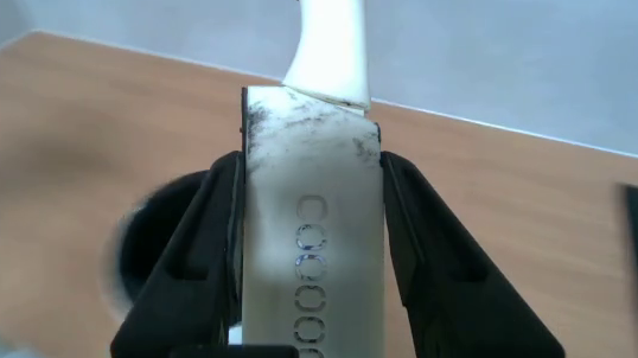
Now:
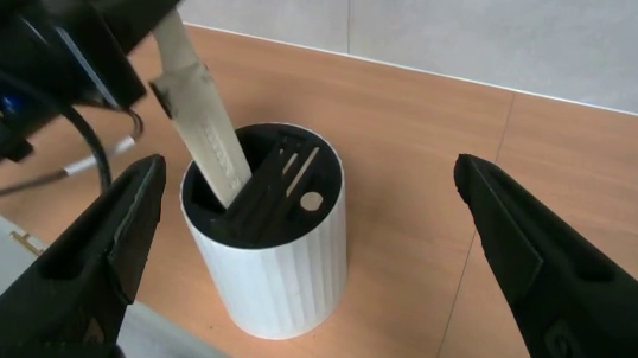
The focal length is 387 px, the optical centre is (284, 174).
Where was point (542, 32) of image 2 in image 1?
[502, 65]
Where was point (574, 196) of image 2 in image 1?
[541, 233]
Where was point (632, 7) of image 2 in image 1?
[586, 44]
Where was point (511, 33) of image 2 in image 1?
[471, 66]
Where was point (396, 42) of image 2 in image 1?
hidden
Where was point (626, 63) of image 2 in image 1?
[582, 98]
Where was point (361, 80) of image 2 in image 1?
hidden
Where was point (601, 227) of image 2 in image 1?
[571, 266]
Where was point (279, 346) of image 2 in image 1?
out of view
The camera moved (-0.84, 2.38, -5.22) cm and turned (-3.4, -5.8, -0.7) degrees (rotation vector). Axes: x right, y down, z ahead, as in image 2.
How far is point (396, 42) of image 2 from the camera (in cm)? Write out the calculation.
Same point in image 1: hidden, so can't triangulate
Estimated depth ≈ 70.0 cm
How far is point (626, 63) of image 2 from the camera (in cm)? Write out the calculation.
Same point in image 1: (582, 98)
Lens distortion: small
Corrected for the turn = (582, 98) rotated by (3.4, 5.8, 0.7) degrees = (656, 70)
Disparity in x = 656 - 626 = 30 px
Pixels from centre = 656 - 284 = 372 px
Depth = (focal length * move right - pixels from centre * move ahead) / disparity = (387 * (-0.84) - 372 * (-5.22)) / 30 = (-325.08 - (-1941.84)) / 30 = 1616.76 / 30 = 53.9 cm
